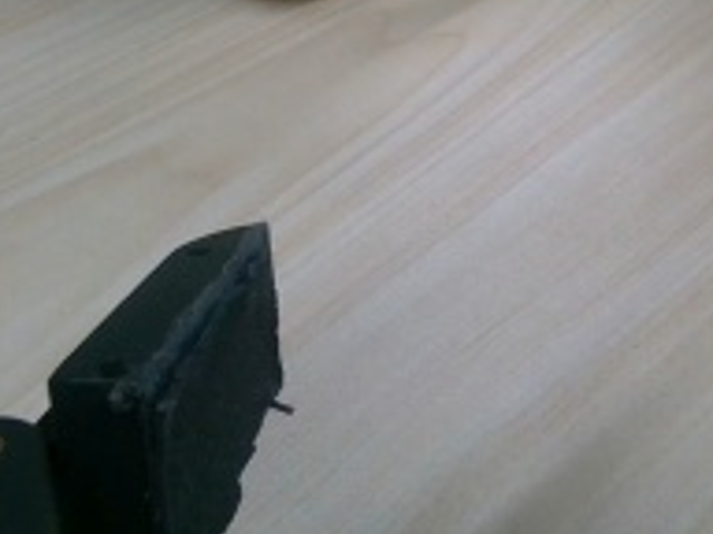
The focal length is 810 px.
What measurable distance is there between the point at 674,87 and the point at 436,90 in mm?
66

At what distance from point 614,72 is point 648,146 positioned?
2.7cm

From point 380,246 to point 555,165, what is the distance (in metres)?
0.05

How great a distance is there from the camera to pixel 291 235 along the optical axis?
0.640 ft

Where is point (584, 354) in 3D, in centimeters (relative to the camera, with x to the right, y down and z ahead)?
(5.0, 1.9, 17.4)

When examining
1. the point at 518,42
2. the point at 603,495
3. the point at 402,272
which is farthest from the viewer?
the point at 518,42

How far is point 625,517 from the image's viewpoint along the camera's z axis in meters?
0.15

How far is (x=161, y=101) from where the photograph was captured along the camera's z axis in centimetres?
22.0

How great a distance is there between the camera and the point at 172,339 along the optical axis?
7.7cm

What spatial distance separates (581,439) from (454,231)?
2.26 inches

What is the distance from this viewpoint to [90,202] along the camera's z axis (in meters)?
0.20

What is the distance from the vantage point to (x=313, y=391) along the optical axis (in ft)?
0.57

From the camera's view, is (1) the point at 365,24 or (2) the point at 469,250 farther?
(1) the point at 365,24

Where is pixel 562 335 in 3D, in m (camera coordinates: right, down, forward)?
(0.046, 0.015, 0.176)

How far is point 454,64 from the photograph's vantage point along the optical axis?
0.22 metres

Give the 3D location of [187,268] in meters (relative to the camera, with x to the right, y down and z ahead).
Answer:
(-0.018, 0.000, 0.090)

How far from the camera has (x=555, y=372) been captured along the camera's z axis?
0.17 meters

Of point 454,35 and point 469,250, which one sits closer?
point 469,250

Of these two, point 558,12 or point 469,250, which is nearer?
point 469,250

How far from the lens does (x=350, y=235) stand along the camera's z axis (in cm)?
19.4

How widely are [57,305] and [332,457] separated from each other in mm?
71

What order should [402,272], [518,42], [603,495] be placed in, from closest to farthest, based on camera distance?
[603,495], [402,272], [518,42]
